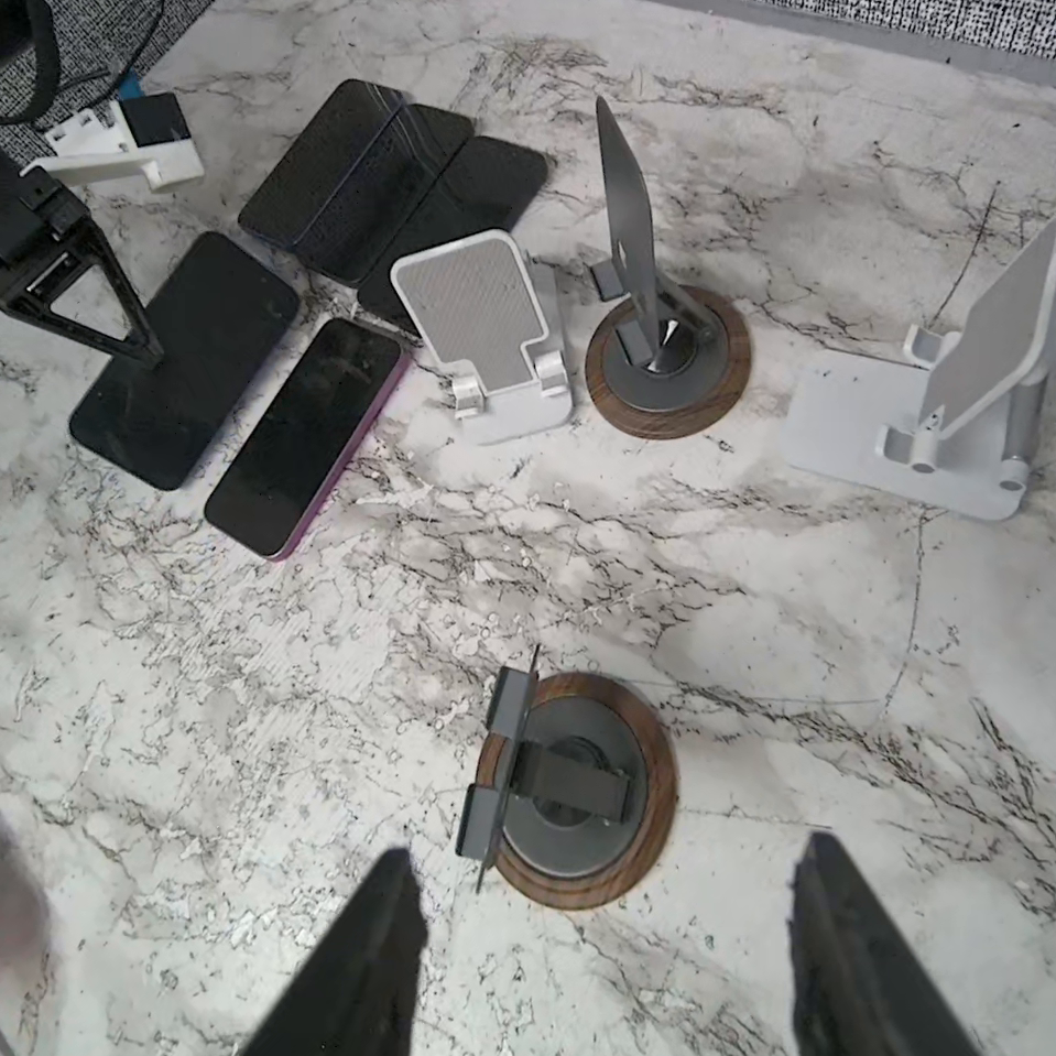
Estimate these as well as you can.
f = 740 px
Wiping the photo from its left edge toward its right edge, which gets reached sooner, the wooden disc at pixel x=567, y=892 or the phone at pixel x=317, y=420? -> the phone
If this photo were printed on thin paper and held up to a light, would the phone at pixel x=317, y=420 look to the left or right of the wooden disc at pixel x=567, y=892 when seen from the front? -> left
